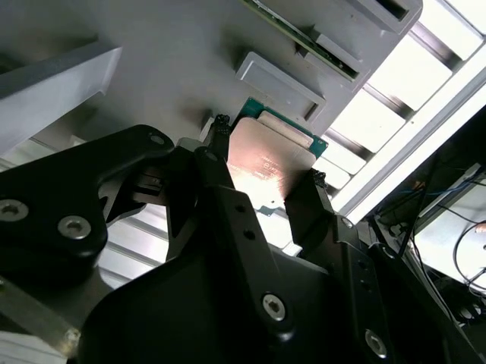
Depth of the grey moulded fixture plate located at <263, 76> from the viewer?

18 centimeters

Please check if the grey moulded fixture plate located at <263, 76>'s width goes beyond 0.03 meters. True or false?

false

